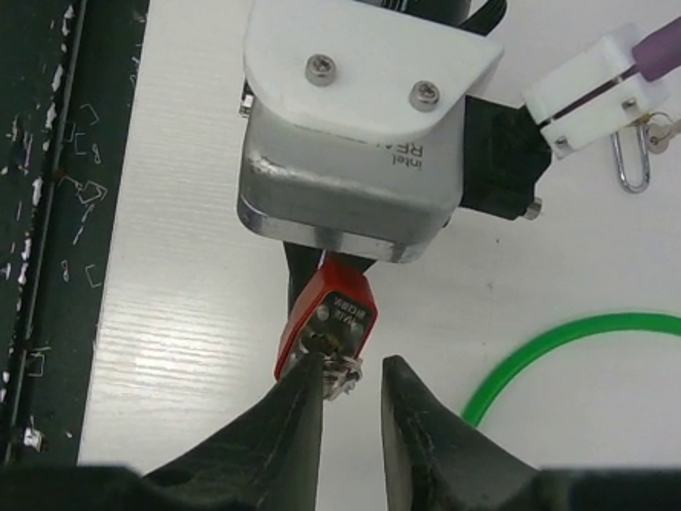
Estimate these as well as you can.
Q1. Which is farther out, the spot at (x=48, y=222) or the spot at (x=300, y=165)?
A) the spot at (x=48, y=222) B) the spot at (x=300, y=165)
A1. A) the spot at (x=48, y=222)

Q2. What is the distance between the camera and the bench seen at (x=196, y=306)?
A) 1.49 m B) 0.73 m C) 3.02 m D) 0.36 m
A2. D) 0.36 m

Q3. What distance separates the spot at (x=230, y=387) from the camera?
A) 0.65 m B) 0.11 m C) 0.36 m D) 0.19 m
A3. C) 0.36 m

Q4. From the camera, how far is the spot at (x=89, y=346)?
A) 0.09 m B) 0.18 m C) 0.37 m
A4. C) 0.37 m

